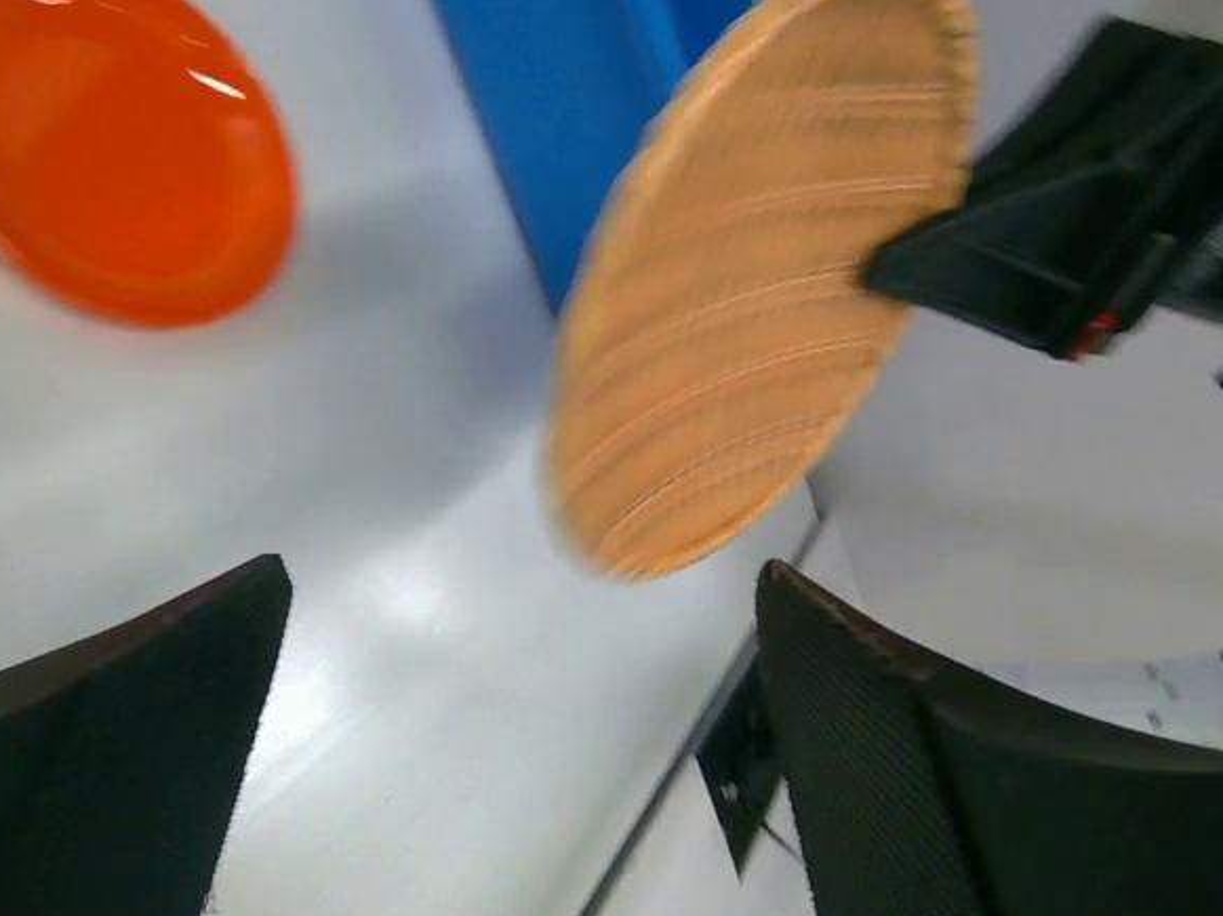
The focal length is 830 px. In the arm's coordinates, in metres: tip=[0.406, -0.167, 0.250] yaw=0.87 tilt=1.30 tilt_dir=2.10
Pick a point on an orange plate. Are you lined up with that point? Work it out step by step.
Orange plate: pixel (102, 131)
Going straight down, the gripper lands at: (38, 627)
Error right in the picture ≈ -0.010 m, after correcting for the viewing angle (in raw pixels, the point is right of the landing spot)
Error up in the picture ≈ 0.193 m
Picture right, in the arm's axes = (cos(yaw), sin(yaw)) = (cos(0.87), sin(0.87)) = (0.645, 0.764)
Picture up, in the arm's axes = (-sin(yaw), cos(yaw)) = (-0.764, 0.645)
Move = error right × picture right + error up × picture up = -0.010 × (0.645, 0.764) + 0.193 × (-0.764, 0.645) = (-0.154, 0.117) m
Target = tip + move = (0.406, -0.167) + (-0.154, 0.117) = (0.252, -0.050) m
Length of the move = √((-0.154)² + 0.117²) = 0.193 m
Lined up (within 0.02 m)? 0.193 ≥ 0.02, so no
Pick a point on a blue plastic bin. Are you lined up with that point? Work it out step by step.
Blue plastic bin: pixel (575, 53)
Going straight down, the gripper lands at: (38, 627)
Error right in the picture ≈ 0.184 m
Error up in the picture ≈ 0.314 m
Picture right, in the arm's axes = (cos(yaw), sin(yaw)) = (cos(0.87), sin(0.87)) = (0.645, 0.764)
Picture up, in the arm's axes = (-sin(yaw), cos(yaw)) = (-0.764, 0.645)
Move = error right × picture right + error up × picture up = 0.184 × (0.645, 0.764) + 0.314 × (-0.764, 0.645) = (-0.121, 0.343) m
Target = tip + move = (0.406, -0.167) + (-0.121, 0.343) = (0.285, 0.176) m
Length of the move = √((-0.121)² + 0.343²) = 0.364 m
Lined up (within 0.02 m)? 0.364 ≥ 0.02, so no
